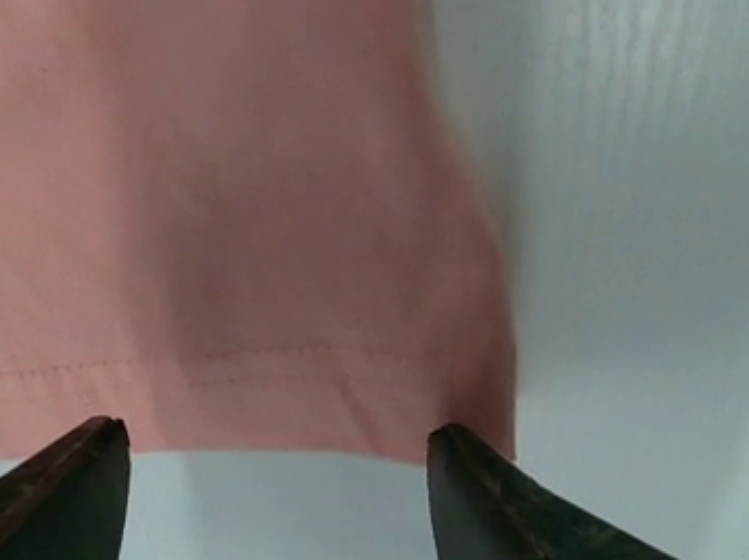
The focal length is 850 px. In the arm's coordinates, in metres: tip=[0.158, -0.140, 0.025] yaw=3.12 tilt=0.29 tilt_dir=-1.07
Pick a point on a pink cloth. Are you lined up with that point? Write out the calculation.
Pink cloth: at (29, 122)
Where the gripper would land: (294, 364)
Error right in the picture ≈ -0.043 m
Error up in the picture ≈ 0.047 m
Picture right, in the arm's axes = (cos(yaw), sin(yaw)) = (cos(3.12), sin(3.12)) = (-1.000, 0.022)
Picture up, in the arm's axes = (-sin(yaw), cos(yaw)) = (-0.022, -1.000)
Move = error right * picture right + error up * picture up = -0.043 * (-1.000, 0.022) + 0.047 * (-0.022, -1.000) = (0.042, -0.048) m
Target = tip + move = (0.158, -0.140) + (0.042, -0.048) = (0.200, -0.188) m
Distance to move = sqrt(0.042^2 + (-0.048)^2) = 0.064 m
Lined up (within 0.02 m)? 0.064 >= 0.02, so no
